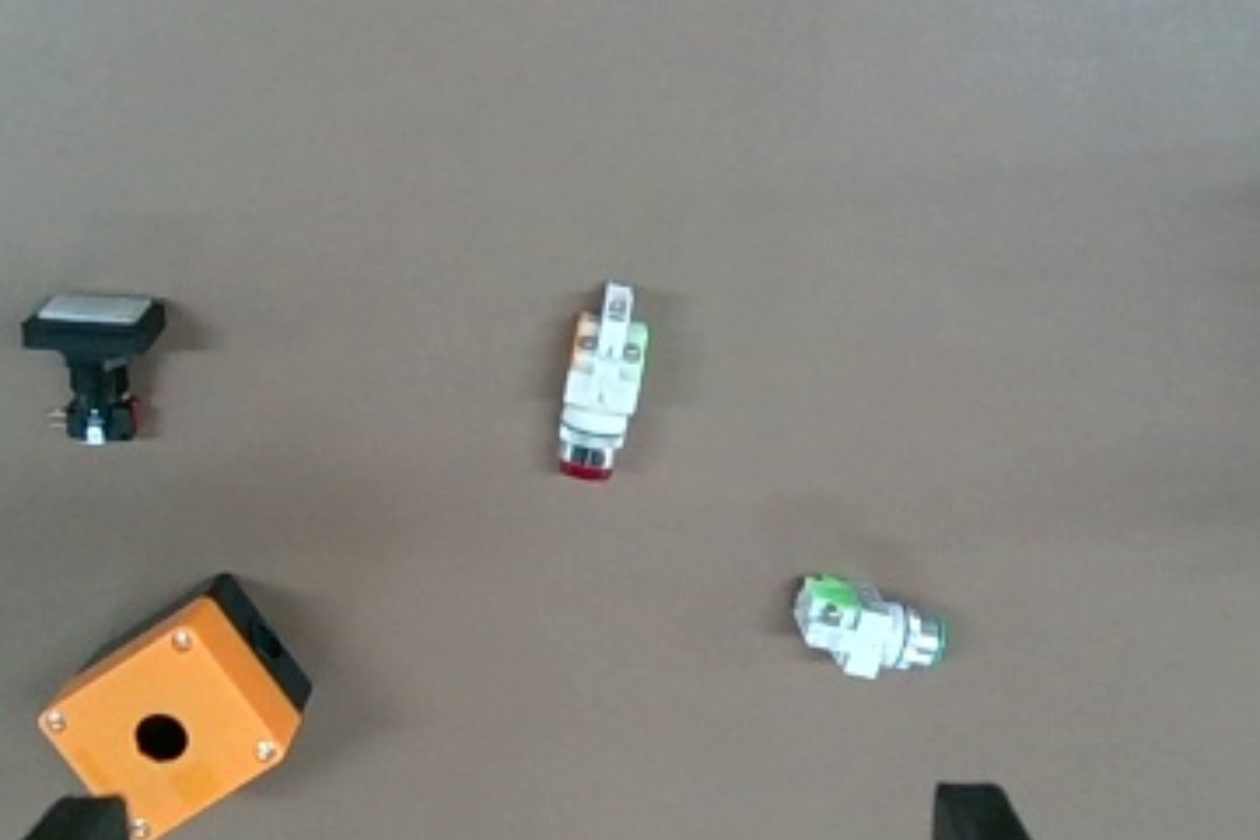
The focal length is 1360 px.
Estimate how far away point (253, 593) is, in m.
0.613
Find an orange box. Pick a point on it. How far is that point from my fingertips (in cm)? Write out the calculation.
Where the fingertips would meet: pixel (541, 822), depth ≈ 16.4 cm
Orange box: pixel (180, 715), depth ≈ 55.2 cm
Ahead = object depth − fingertip depth = 55.2 − 16.4 = 38.8 cm
Right of the fingertips ≈ -17.2 cm
Down from the fingertips ≈ 10.4 cm
Total distance = √(ahead² + right² + down²) = √(38.8² + (-17.2)² + 10.4²) = 43.7 cm
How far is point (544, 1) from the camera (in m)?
0.570
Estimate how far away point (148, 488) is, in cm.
60.3
